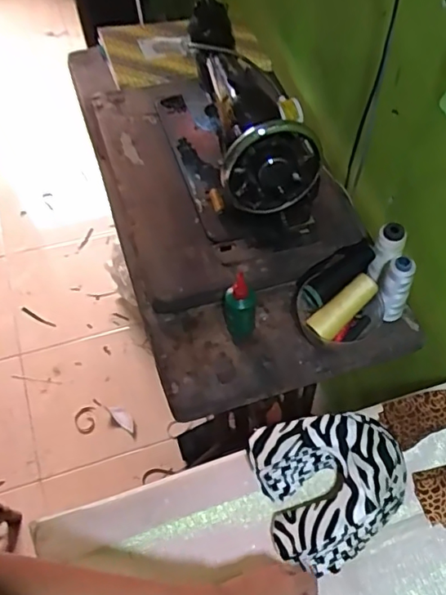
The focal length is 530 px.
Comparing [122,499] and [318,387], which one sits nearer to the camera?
[122,499]

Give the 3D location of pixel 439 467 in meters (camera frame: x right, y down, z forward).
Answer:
(0.280, 0.220, 0.637)

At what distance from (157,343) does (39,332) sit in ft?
3.31

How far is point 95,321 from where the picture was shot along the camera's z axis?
1707mm

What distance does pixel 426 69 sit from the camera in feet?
2.31

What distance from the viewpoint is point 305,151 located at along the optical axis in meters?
0.72

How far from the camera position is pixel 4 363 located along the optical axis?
1611mm

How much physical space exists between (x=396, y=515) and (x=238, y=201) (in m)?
0.47

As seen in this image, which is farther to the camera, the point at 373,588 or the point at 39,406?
the point at 39,406

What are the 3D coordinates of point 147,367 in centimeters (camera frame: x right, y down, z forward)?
(-21.6, 21.3, 159.4)

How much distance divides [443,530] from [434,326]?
358mm

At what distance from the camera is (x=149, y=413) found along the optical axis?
4.921ft

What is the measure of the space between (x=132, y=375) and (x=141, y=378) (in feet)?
0.10

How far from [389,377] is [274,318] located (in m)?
0.41

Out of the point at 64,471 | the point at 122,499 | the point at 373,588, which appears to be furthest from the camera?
the point at 64,471

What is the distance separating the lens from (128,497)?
0.64 m

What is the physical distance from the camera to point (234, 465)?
65.6 centimetres

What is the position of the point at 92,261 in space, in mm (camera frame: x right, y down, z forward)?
(-401, -101, 1792)

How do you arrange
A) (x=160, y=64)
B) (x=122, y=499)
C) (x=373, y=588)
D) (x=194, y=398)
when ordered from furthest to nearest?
(x=160, y=64)
(x=194, y=398)
(x=122, y=499)
(x=373, y=588)

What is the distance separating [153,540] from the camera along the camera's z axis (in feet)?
2.00

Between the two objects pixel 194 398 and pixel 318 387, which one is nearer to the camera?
pixel 194 398

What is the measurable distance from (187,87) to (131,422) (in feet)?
2.82

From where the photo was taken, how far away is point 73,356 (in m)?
1.64
